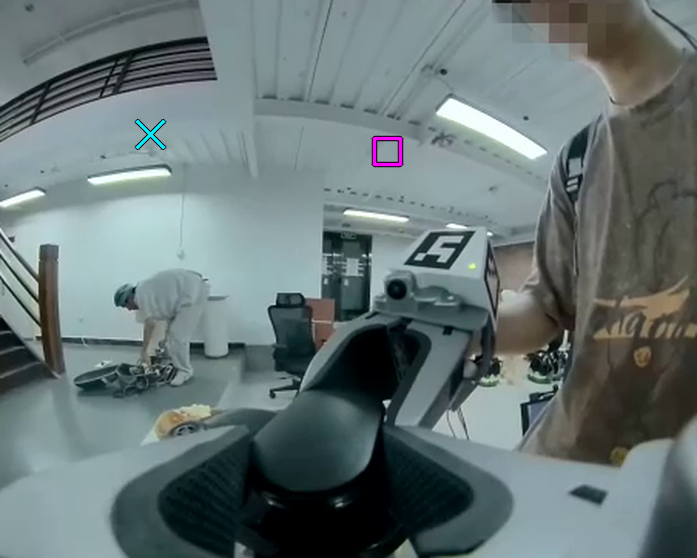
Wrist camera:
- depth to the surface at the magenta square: 289 centimeters
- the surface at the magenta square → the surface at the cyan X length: 275 centimeters
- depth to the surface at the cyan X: 176 centimeters
